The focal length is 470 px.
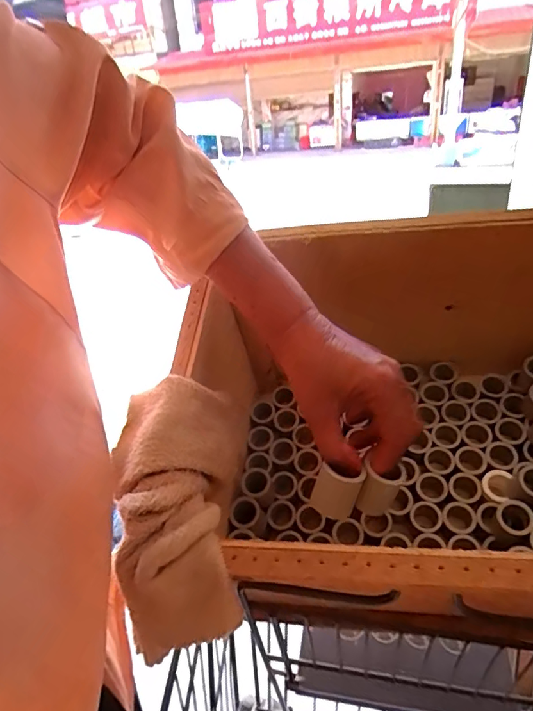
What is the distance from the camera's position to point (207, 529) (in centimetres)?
30.0

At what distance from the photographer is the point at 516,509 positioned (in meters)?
0.443

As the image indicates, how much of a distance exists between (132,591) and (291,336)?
188 millimetres

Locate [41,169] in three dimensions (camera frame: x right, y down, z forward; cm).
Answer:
(-12.1, -10.1, 25.5)

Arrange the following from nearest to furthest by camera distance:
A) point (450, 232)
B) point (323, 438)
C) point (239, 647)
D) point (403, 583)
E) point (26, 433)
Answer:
point (26, 433), point (403, 583), point (323, 438), point (450, 232), point (239, 647)

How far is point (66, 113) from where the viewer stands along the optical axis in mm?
275

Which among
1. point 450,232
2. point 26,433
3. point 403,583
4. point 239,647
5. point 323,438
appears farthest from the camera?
point 239,647

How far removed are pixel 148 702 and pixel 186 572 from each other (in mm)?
195

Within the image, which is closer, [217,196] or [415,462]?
[217,196]

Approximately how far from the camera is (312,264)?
50.3 centimetres

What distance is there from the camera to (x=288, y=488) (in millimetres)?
529

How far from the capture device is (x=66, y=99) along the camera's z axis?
10.85 inches

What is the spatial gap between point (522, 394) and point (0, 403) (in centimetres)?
53.1

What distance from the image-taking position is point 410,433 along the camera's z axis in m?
0.340

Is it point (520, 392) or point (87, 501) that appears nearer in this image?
point (87, 501)

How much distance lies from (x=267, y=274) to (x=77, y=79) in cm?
16.5

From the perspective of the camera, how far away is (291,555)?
0.926 feet

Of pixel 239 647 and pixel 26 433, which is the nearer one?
pixel 26 433

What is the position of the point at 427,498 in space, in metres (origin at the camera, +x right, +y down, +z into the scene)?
(0.170, 0.151, 0.497)

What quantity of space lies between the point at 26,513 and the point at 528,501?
432mm

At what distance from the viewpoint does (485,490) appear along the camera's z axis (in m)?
0.491

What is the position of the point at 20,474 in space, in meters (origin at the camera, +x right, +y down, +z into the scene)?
(-0.113, 0.055, 0.218)

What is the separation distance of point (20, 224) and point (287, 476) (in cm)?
39.1
